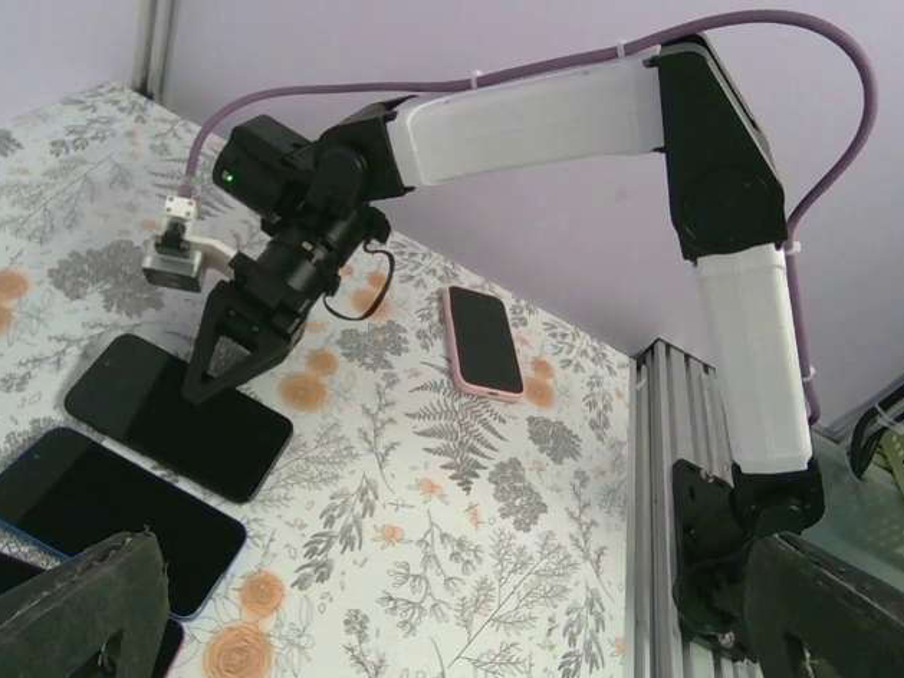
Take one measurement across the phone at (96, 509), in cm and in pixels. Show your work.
True size ≈ 14.5 cm
Opposite edges: (11, 464), (222, 576)
Size in the image = √((222 - 11)² + (576 - 464)²) = 239 px
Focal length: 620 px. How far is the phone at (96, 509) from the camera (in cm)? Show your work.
Distance = focal length · true size / size in the image = 620 · 14.5 / 239 = 37.6 cm
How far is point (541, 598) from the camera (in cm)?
48.1
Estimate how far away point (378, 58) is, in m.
0.70
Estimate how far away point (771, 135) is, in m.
0.65
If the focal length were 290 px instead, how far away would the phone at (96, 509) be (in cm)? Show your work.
Distance = focal length · true size / size in the image = 290 · 14.5 / 239 = 17.6 cm
